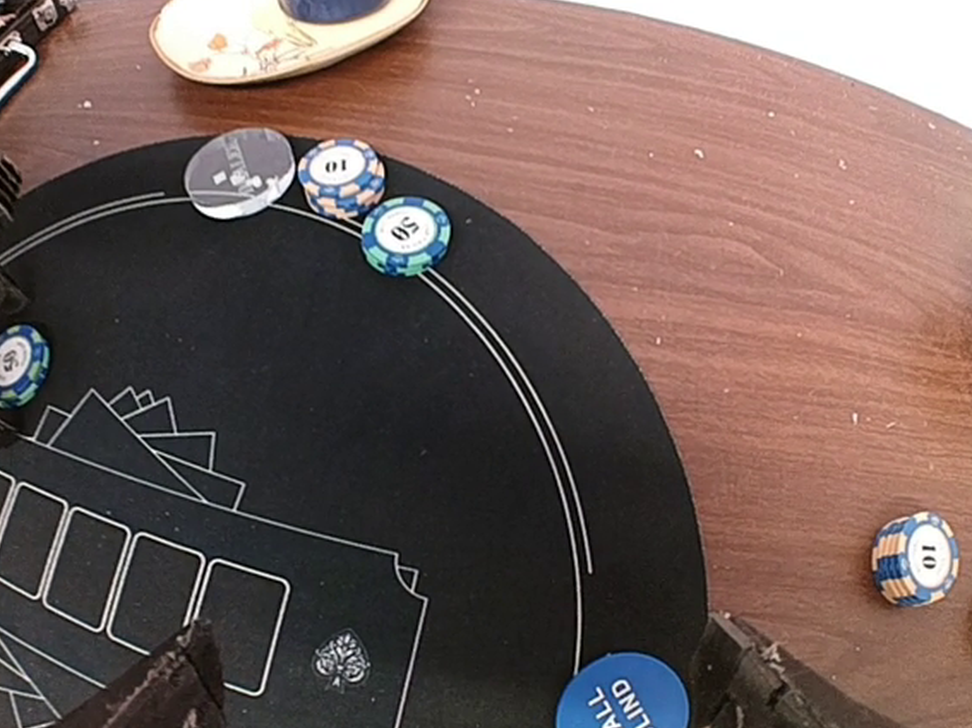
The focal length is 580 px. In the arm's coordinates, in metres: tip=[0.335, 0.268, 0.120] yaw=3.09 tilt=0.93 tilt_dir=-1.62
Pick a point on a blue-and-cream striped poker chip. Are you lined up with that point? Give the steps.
Blue-and-cream striped poker chip: at (19, 357)
Spot straight below the gripper: (467, 658)
Offset right in the image: about -0.212 m
Offset up in the image: about 0.112 m
Image right, in the arm's axes = (cos(yaw), sin(yaw)) = (cos(3.09), sin(3.09)) = (-0.999, 0.052)
Image up, in the arm's axes = (-sin(yaw), cos(yaw)) = (-0.052, -0.999)
Move = offset right * image right + offset up * image up = -0.212 * (-0.999, 0.052) + 0.112 * (-0.052, -0.999) = (0.206, -0.123) m
New position = tip + move = (0.335, 0.268) + (0.206, -0.123) = (0.541, 0.145) m
Distance to move = sqrt(0.206^2 + (-0.123)^2) = 0.240 m
Lined up (within 0.02 m)? 0.240 >= 0.02, so no
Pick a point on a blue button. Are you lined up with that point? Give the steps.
Blue button: at (624, 711)
Spot straight below the gripper: (467, 658)
Offset right in the image: about 0.054 m
Offset up in the image: about -0.024 m
Image right, in the arm's axes = (cos(yaw), sin(yaw)) = (cos(3.09), sin(3.09)) = (-0.999, 0.052)
Image up, in the arm's axes = (-sin(yaw), cos(yaw)) = (-0.052, -0.999)
Move = offset right * image right + offset up * image up = 0.054 * (-0.999, 0.052) + (-0.024) * (-0.052, -0.999) = (-0.053, 0.027) m
New position = tip + move = (0.335, 0.268) + (-0.053, 0.027) = (0.282, 0.295) m
Distance to move = sqrt((-0.053)^2 + 0.027^2) = 0.059 m
Lined up (within 0.02 m)? 0.059 >= 0.02, so no
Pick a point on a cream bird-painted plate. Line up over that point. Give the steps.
Cream bird-painted plate: at (225, 31)
Spot straight below the gripper: (467, 658)
Offset right in the image: about -0.166 m
Offset up in the image: about 0.376 m
Image right, in the arm's axes = (cos(yaw), sin(yaw)) = (cos(3.09), sin(3.09)) = (-0.999, 0.052)
Image up, in the arm's axes = (-sin(yaw), cos(yaw)) = (-0.052, -0.999)
Move = offset right * image right + offset up * image up = -0.166 * (-0.999, 0.052) + 0.376 * (-0.052, -0.999) = (0.146, -0.384) m
New position = tip + move = (0.335, 0.268) + (0.146, -0.384) = (0.481, -0.116) m
Distance to move = sqrt(0.146^2 + (-0.384)^2) = 0.411 m
Lined up to begin with (within 0.02 m)? 0.411 >= 0.02, so no
